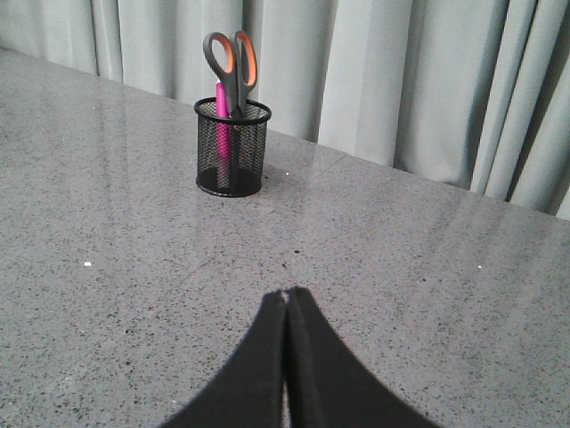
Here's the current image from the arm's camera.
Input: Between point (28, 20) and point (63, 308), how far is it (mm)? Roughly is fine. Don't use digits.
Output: Eight hundred fifty-two millimetres
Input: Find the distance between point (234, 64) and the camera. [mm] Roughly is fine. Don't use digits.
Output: Five hundred eight millimetres
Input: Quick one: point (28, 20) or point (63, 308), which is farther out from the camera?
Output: Point (28, 20)
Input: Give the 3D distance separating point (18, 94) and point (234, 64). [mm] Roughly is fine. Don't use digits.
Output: Four hundred fifty-two millimetres
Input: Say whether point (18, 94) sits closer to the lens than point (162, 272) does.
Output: No
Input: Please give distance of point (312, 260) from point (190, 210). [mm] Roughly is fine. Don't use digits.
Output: One hundred fifty millimetres
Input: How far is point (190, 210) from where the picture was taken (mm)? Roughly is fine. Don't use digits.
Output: Four hundred seventy-nine millimetres
